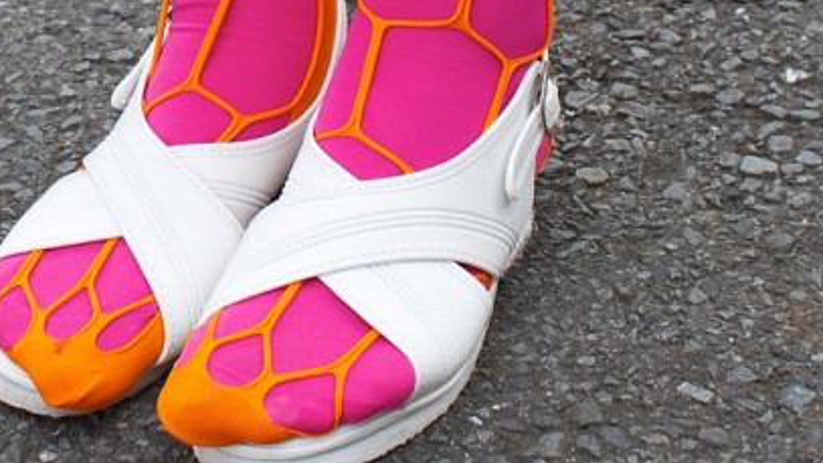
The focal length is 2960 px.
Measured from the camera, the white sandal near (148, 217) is 1.2 m away.
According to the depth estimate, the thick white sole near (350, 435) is 1.2 m from the camera.
